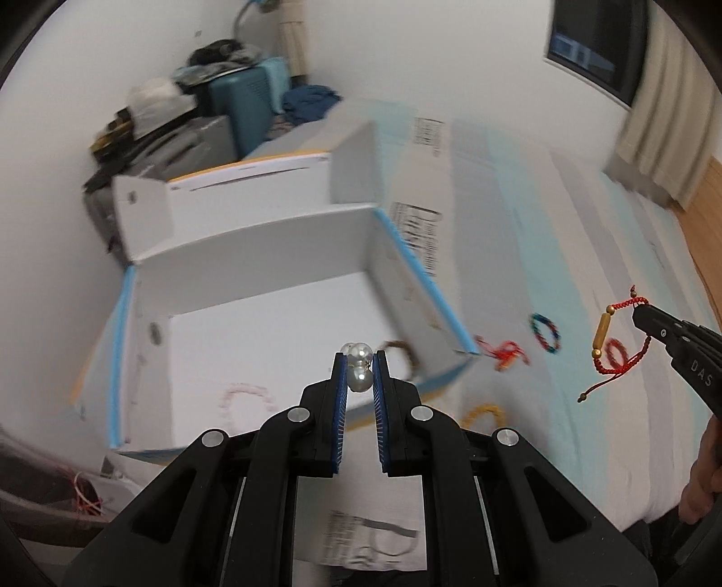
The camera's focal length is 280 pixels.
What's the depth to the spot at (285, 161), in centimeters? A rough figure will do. ~50 cm.
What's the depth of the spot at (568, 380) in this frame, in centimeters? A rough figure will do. ~33 cm.
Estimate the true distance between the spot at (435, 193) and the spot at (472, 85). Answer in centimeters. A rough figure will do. ~68 cm.
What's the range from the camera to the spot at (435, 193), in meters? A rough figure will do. ~0.62 m.
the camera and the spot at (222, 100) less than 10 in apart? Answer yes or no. No.
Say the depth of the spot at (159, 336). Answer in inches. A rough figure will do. ~12 in.
